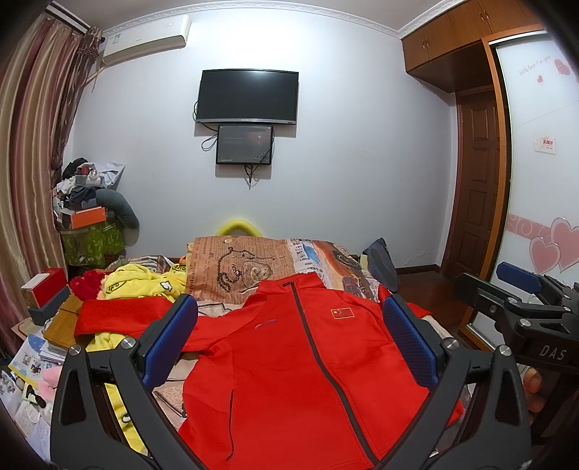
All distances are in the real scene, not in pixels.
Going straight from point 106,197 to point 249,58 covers 1.47m.
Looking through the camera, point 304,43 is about 1.32m away.
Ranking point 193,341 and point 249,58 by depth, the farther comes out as point 249,58.
